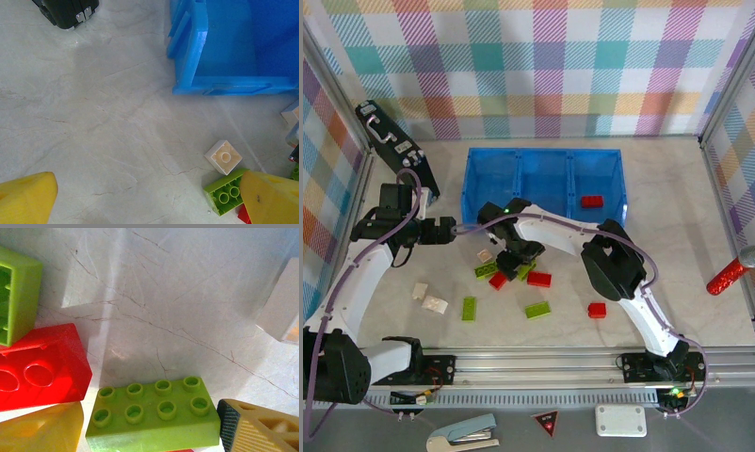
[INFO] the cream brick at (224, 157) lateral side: Right.
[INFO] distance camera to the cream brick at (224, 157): 9 inches.
